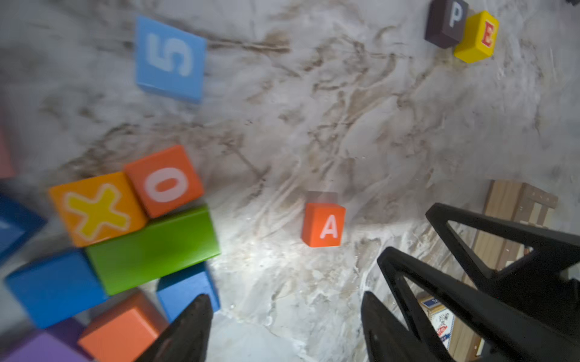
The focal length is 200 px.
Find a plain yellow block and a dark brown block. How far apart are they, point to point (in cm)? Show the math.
Plain yellow block: at (476, 47), depth ≈ 18.5 cm
Dark brown block: at (448, 11), depth ≈ 16.9 cm
Difference across the image ≈ 4.2 cm
Depth difference = 18.5 - 16.9 = 1.6 cm
Distance = sqrt(difference across the image^2 + depth difference^2) = sqrt(4.2^2 + 1.6^2) = 4.5 cm
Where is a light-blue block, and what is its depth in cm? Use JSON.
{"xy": [170, 54], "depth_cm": 10.0}
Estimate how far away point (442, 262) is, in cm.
25.8
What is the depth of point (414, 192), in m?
0.213
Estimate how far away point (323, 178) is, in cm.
16.6
